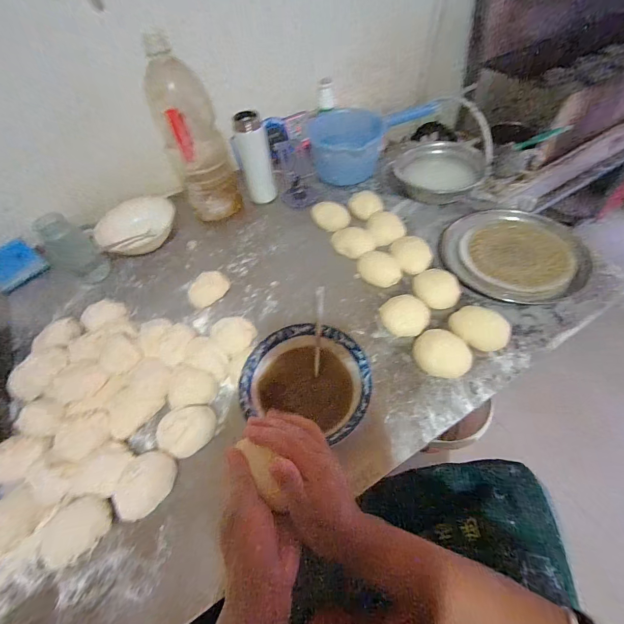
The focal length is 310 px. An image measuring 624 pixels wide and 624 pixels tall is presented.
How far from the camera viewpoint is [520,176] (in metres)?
0.882

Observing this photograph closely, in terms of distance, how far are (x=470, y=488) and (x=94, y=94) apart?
97.0cm

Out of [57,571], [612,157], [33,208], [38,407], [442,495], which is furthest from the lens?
[612,157]

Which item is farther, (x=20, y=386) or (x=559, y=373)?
(x=559, y=373)

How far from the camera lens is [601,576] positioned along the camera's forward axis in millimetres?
1019

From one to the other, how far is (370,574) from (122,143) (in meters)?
0.835

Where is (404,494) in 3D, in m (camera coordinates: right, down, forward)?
(0.152, 0.299, 0.505)

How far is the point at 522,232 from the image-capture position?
57.3 centimetres

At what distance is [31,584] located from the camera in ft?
1.144

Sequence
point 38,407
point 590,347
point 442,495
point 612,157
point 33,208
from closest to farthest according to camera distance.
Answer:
1. point 38,407
2. point 442,495
3. point 33,208
4. point 612,157
5. point 590,347

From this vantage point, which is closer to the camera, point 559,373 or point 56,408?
point 56,408

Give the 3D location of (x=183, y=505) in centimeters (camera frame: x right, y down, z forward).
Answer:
(-16.2, 24.4, 38.8)

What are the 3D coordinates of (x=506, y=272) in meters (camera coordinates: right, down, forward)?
(0.336, -0.068, 0.533)

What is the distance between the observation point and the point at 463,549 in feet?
1.431

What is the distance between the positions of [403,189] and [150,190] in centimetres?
58.4

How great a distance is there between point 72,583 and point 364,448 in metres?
0.363

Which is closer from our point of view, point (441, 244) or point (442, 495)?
point (442, 495)

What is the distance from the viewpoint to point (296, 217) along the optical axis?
0.700 m

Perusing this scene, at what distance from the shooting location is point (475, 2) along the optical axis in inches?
34.38

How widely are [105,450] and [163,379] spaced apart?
0.367 feet

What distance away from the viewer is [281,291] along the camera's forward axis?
1.855 ft

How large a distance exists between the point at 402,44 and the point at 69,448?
115.5 cm

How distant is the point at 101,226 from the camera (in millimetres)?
649
